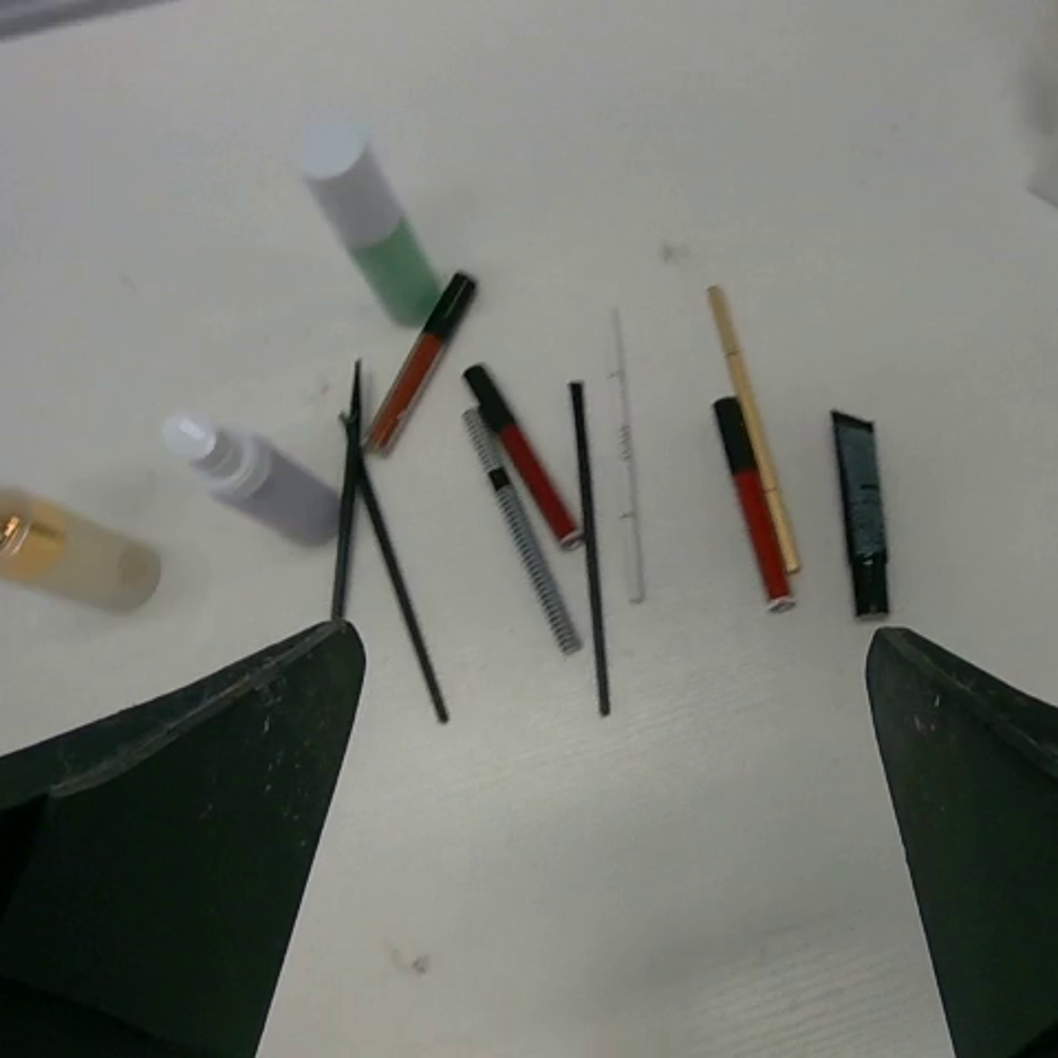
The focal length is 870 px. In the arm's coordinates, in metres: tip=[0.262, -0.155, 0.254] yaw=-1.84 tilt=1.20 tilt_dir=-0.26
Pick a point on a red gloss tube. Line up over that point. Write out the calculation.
Red gloss tube: pixel (750, 501)
Spot straight below the gripper: (649, 753)
Gap right in the image ≈ 0.047 m
Gap up in the image ≈ 0.112 m
Image right, in the arm's axes = (cos(yaw), sin(yaw)) = (cos(-1.84), sin(-1.84)) = (-0.266, -0.964)
Image up, in the arm's axes = (-sin(yaw), cos(yaw)) = (0.964, -0.266)
Move = gap right · image right + gap up · image up = 0.047 · (-0.266, -0.964) + 0.112 · (0.964, -0.266) = (0.095, -0.075) m
New position = tip + move = (0.262, -0.155) + (0.095, -0.075) = (0.357, -0.230) m
Distance to move = √(0.095² + (-0.075)²) = 0.121 m
Lined up before the move (within 0.02 m)? 0.121 ≥ 0.02, so no
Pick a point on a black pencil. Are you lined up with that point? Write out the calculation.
Black pencil: pixel (591, 552)
Spot straight below the gripper: (649, 753)
Gap right in the image ≈ -0.026 m
Gap up in the image ≈ 0.091 m
Image right, in the arm's axes = (cos(yaw), sin(yaw)) = (cos(-1.84), sin(-1.84)) = (-0.266, -0.964)
Image up, in the arm's axes = (-sin(yaw), cos(yaw)) = (0.964, -0.266)
Move = gap right · image right + gap up · image up = -0.026 · (-0.266, -0.964) + 0.091 · (0.964, -0.266) = (0.095, 0.001) m
New position = tip + move = (0.262, -0.155) + (0.095, 0.001) = (0.357, -0.154) m
Distance to move = √(0.095² + 0.001²) = 0.095 m
Lined up (within 0.02 m)? 0.095 ≥ 0.02, so no
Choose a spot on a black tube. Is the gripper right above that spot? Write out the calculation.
Black tube: pixel (860, 512)
Spot straight below the gripper: (649, 753)
Gap right in the image ≈ 0.095 m
Gap up in the image ≈ 0.103 m
Image right, in the arm's axes = (cos(yaw), sin(yaw)) = (cos(-1.84), sin(-1.84)) = (-0.266, -0.964)
Image up, in the arm's axes = (-sin(yaw), cos(yaw)) = (0.964, -0.266)
Move = gap right · image right + gap up · image up = 0.095 · (-0.266, -0.964) + 0.103 · (0.964, -0.266) = (0.074, -0.119) m
New position = tip + move = (0.262, -0.155) + (0.074, -0.119) = (0.336, -0.274) m
Distance to move = √(0.074² + (-0.119)²) = 0.140 m
Lined up (within 0.02 m)? 0.140 ≥ 0.02, so no
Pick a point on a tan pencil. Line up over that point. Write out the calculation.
Tan pencil: pixel (743, 397)
Spot straight below the gripper: (649, 753)
Gap right in the image ≈ 0.046 m
Gap up in the image ≈ 0.167 m
Image right, in the arm's axes = (cos(yaw), sin(yaw)) = (cos(-1.84), sin(-1.84)) = (-0.266, -0.964)
Image up, in the arm's axes = (-sin(yaw), cos(yaw)) = (0.964, -0.266)
Move = gap right · image right + gap up · image up = 0.046 · (-0.266, -0.964) + 0.167 · (0.964, -0.266) = (0.149, -0.089) m
New position = tip + move = (0.262, -0.155) + (0.149, -0.089) = (0.411, -0.244) m
Distance to move = √(0.149² + (-0.089)²) = 0.174 m
Lined up before the move (within 0.02 m)? 0.174 ≥ 0.02, so no
